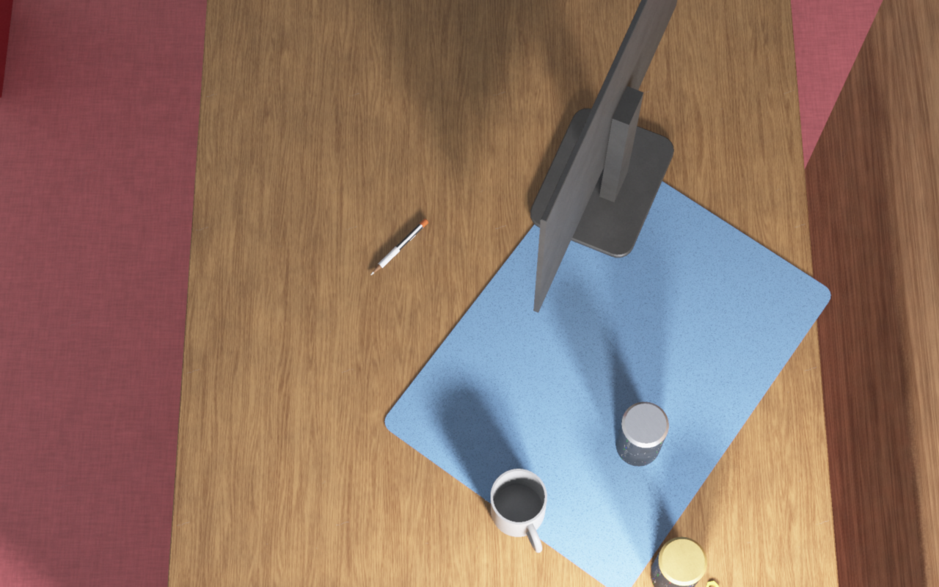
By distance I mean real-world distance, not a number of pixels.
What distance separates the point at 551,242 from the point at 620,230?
363 millimetres

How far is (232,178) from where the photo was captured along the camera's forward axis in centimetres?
240.3

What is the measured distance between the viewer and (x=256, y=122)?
2.436 meters

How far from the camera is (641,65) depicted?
2225 millimetres

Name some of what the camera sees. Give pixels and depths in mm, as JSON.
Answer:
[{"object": "monitor", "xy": [610, 149], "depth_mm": 2205}, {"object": "pen", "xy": [400, 245], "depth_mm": 2351}]

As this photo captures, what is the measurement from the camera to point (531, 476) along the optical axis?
2153mm

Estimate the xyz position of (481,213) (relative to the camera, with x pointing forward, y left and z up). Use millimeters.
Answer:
(2377, -19, 125)

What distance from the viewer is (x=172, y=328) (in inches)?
128.79

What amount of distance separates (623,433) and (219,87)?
0.876 metres

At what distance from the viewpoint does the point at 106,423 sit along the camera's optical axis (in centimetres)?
320.1

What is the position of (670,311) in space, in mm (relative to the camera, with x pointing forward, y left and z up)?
(2315, -306, -27)

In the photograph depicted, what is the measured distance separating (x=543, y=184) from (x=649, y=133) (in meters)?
0.190

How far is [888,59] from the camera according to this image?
8.454 ft

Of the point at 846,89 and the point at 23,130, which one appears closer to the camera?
the point at 846,89

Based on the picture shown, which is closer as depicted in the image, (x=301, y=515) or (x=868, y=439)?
(x=301, y=515)

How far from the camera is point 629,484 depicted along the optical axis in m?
2.225

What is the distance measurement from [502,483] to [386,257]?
1.328 feet
